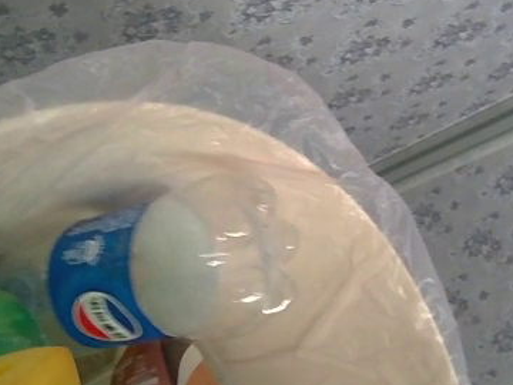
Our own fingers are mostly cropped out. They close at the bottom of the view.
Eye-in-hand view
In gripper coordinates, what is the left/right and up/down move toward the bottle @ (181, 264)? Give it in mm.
57 millimetres to the left; 58 millimetres down.
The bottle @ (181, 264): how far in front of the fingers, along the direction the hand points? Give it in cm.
Around 11.2 centimetres.
